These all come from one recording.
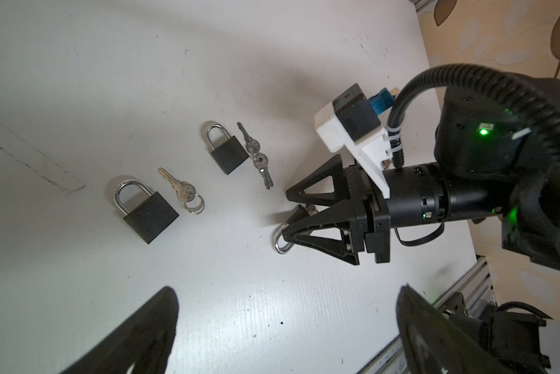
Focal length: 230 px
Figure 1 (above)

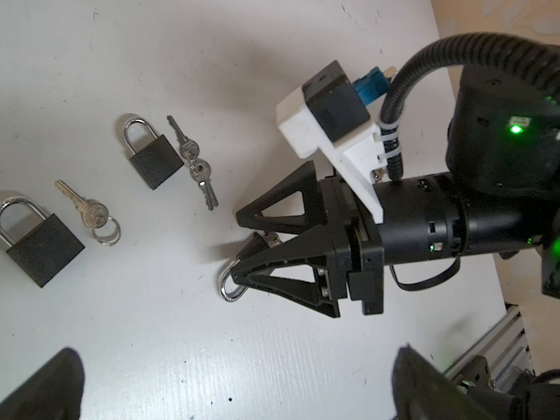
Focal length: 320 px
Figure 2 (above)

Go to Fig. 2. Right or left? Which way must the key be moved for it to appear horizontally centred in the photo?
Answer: right
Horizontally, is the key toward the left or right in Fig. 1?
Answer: left
